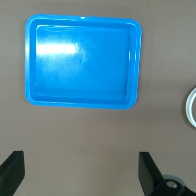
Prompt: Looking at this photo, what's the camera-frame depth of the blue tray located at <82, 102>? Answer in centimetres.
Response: 59.5

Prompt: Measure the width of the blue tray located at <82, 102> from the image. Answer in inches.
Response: 13.3

